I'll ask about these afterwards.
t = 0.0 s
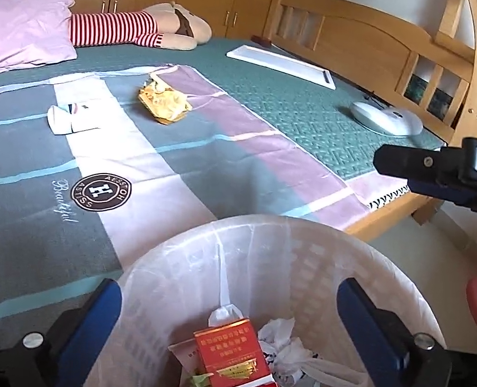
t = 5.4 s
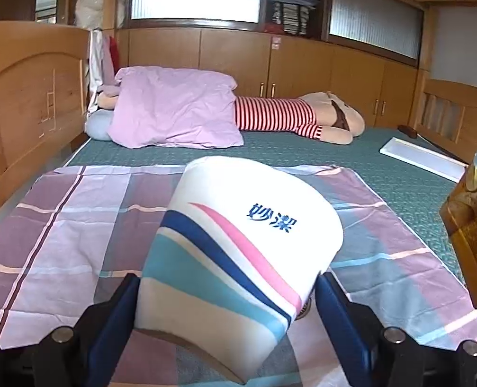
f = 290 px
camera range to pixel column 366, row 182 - 0.884m
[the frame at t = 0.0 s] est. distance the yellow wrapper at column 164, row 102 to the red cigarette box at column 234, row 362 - 0.459m
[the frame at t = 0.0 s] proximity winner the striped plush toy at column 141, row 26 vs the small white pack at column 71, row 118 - the small white pack
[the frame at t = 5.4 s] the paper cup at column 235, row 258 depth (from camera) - 0.101m
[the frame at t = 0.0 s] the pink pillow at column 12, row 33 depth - 0.628m
